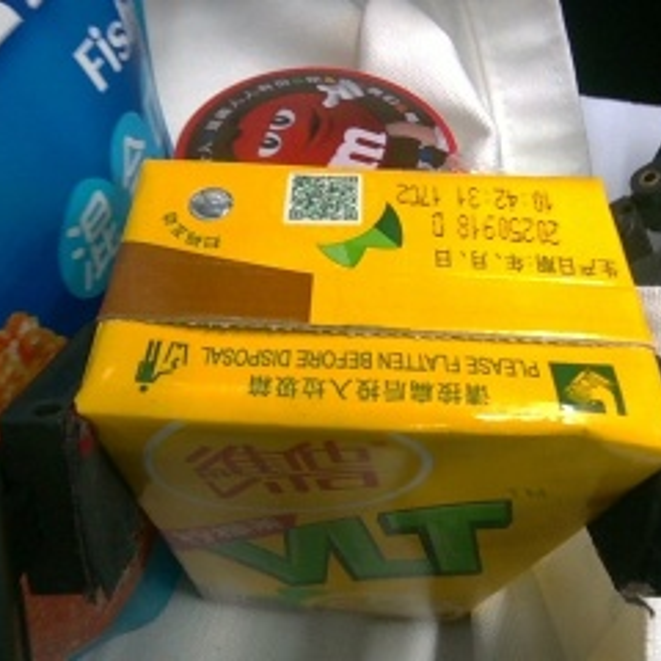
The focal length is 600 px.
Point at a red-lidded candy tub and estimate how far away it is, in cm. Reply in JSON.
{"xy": [320, 125], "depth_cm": 13.6}
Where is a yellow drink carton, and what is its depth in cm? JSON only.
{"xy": [367, 455], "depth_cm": 6.3}
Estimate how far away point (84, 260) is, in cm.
7.8
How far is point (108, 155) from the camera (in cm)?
8.1
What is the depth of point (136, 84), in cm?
9.4
